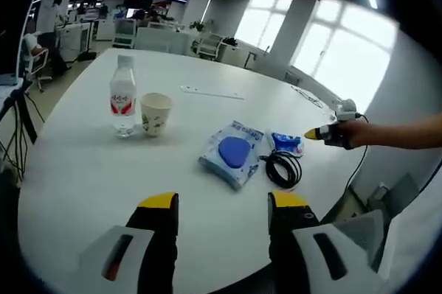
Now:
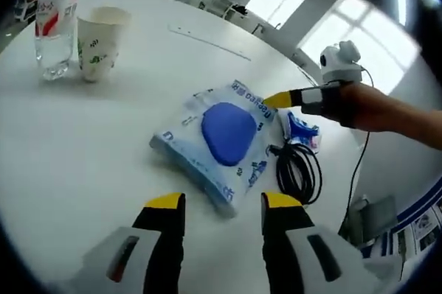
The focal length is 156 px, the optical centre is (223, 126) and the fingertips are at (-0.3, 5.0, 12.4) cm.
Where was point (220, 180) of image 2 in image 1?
[232, 173]
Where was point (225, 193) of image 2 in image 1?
[236, 179]
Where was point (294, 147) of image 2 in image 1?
[279, 154]
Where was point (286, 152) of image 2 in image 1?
[272, 158]
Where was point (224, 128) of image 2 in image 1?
[231, 150]
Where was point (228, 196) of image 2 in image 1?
[237, 180]
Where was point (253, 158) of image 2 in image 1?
[249, 164]
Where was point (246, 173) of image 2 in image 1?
[246, 170]
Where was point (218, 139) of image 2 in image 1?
[229, 156]
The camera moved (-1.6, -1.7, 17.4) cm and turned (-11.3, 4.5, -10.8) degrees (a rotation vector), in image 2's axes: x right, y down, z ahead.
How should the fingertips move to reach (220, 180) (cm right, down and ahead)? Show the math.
Same point in image 1: (232, 173)
Lens distortion: small
Corrected for the turn = (232, 173) rotated by (11.3, -4.5, 10.8) degrees = (214, 141)
Disparity in y = 141 - 180 = -39 px
Pixels from centre = 141 - 126 = 15 px
Depth = (focal length * move down - pixels from centre * move ahead) / disparity = (156 * (-1.7) - 15 * 17.4) / (-39) = (-265.2 - 261) / (-39) = -526.2 / (-39) = 13.5 cm
Right of the camera ≈ -0.3 cm
Down from the camera ≈ 4.9 cm
From the fingertips = (right, down, depth) - fingertips = (-0.3, 4.9, 13.5) - (-0.3, 5.0, 12.4) = (0.0, -0.1, 1.1) cm
If I closed now, would that point be between the fingertips? maybe
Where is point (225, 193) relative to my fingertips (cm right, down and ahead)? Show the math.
Same point in image 1: (236, 179)
Lens distortion: small
Corrected for the turn = (236, 179) rotated by (11.3, -4.5, 10.8) degrees = (217, 147)
Disparity in y = 147 - 193 = -46 px
Pixels from centre = 147 - 126 = 21 px
Depth = (focal length * move down - pixels from centre * move ahead) / disparity = (156 * (-1.7) - 21 * 17.4) / (-46) = (-265.2 - 365.4) / (-46) = -630.6 / (-46) = 13.7 cm
Right of the camera ≈ 0.1 cm
Down from the camera ≈ 6.3 cm
From the fingertips = (right, down, depth) - fingertips = (0.1, 6.3, 13.7) - (-0.3, 5.0, 12.4) = (0.4, 1.3, 1.3) cm
If I closed now, would that point be between the fingertips? maybe
